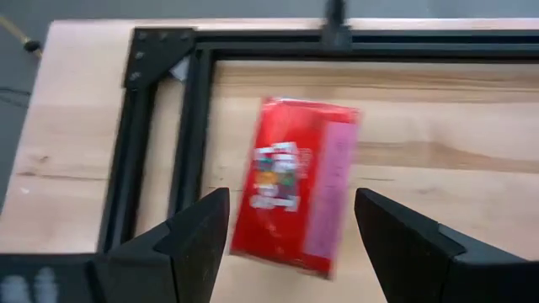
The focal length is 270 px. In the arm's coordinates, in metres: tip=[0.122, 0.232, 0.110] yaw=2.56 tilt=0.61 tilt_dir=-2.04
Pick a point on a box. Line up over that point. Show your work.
Box: pixel (296, 185)
Going straight down, the gripper lands at: (296, 204)
Offset right in the picture: about 0.000 m
Offset up in the picture: about 0.009 m
Picture right, in the arm's axes = (cos(yaw), sin(yaw)) = (cos(2.56), sin(2.56)) = (-0.836, 0.549)
Picture up, in the arm's axes = (-sin(yaw), cos(yaw)) = (-0.549, -0.836)
Move = offset right * picture right + offset up * picture up = 0.000 * (-0.836, 0.549) + 0.009 * (-0.549, -0.836) = (-0.005, -0.008) m
Target = tip + move = (0.122, 0.232) + (-0.005, -0.008) = (0.117, 0.224) m
Distance to move = sqrt((-0.005)^2 + (-0.008)^2) = 0.009 m
Lined up to begin with (within 0.02 m)? 0.009 < 0.02, so yes
